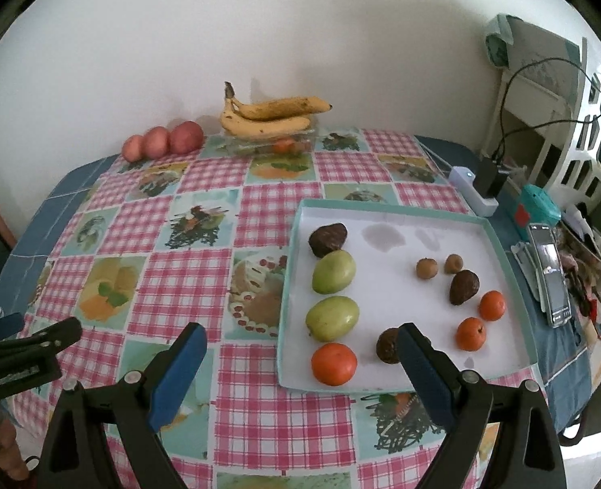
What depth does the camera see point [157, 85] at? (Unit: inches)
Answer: 17.5 inches
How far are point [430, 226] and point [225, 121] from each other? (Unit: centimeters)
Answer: 38.9 centimeters
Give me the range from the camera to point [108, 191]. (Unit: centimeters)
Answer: 41.1 centimeters
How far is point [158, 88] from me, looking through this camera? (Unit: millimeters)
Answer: 450 millimeters
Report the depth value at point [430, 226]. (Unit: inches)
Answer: 12.9 inches
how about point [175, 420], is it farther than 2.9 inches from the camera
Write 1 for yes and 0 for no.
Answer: 1
